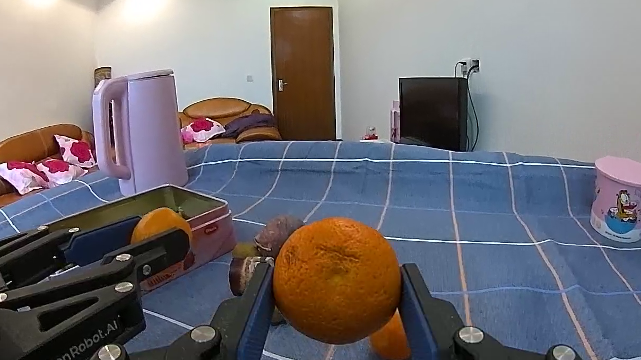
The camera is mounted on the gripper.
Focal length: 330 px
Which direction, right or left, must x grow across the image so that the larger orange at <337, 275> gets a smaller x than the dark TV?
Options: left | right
right
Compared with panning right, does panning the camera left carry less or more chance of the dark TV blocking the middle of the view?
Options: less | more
less
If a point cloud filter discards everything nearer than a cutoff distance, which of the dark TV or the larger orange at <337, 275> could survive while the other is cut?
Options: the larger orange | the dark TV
the dark TV
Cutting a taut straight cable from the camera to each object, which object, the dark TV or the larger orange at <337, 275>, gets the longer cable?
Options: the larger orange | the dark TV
the dark TV
